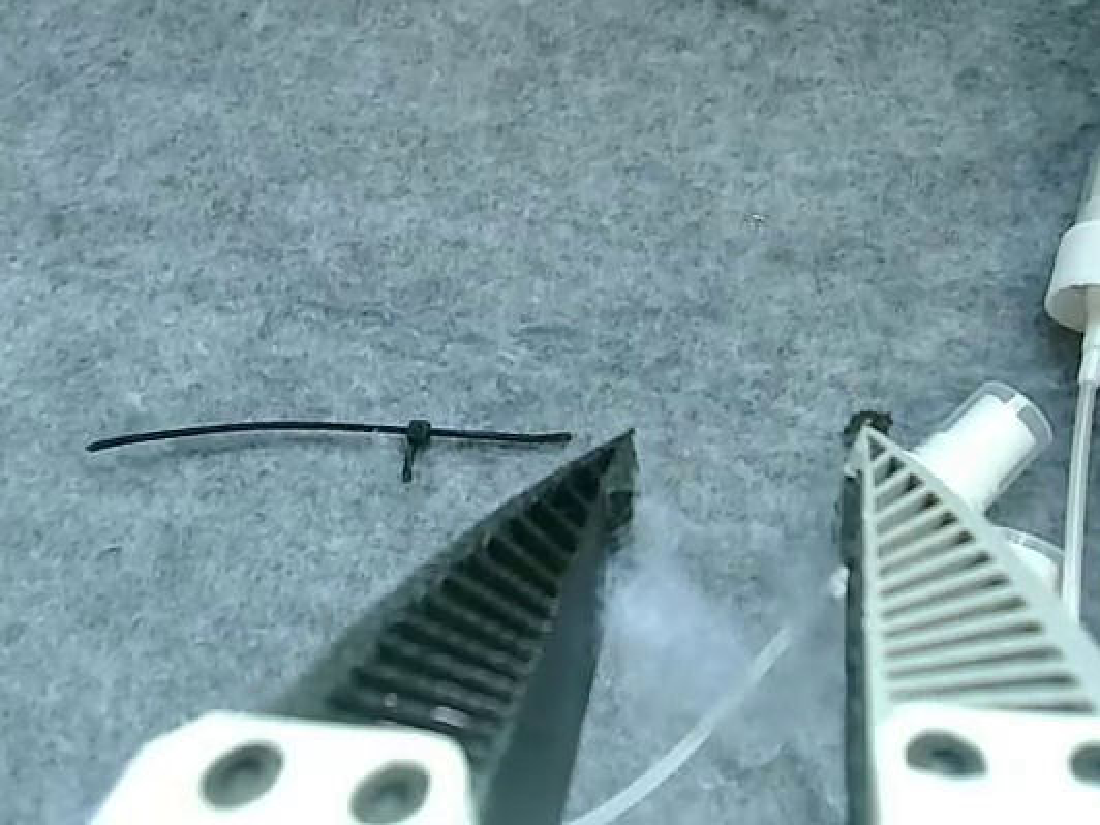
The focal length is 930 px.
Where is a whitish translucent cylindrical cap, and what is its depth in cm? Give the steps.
Position in the image: (995, 433)
Edges: (955, 412), (1018, 475)
Span in the image = √((1018 - 955)² + (475 - 412)²) = 89 px
Real span ≈ 1.7 cm
Distance = focal length · real span / span in the image = 930 · 1.7 / 89 = 17.8 cm
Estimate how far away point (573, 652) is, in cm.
11.0
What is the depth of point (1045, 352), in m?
0.206
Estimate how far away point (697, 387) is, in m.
0.210
